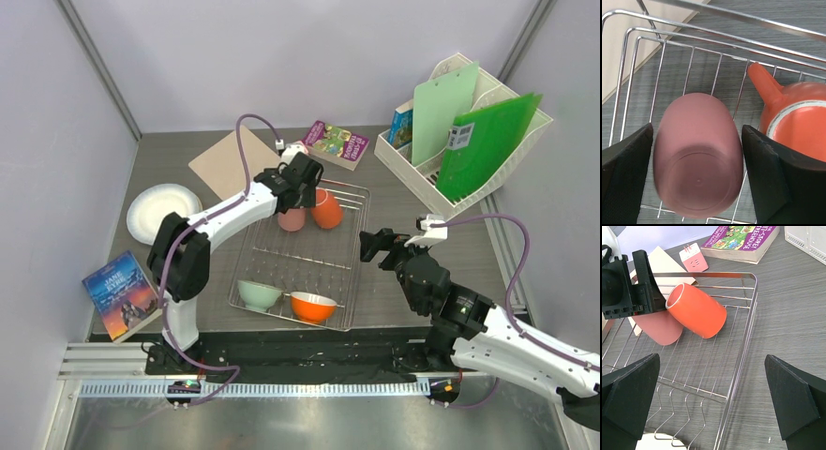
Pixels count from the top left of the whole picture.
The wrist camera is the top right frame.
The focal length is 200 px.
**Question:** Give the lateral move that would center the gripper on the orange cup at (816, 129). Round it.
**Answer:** 7 centimetres right.

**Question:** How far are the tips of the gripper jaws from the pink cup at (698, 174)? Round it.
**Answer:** It measures 5 centimetres.

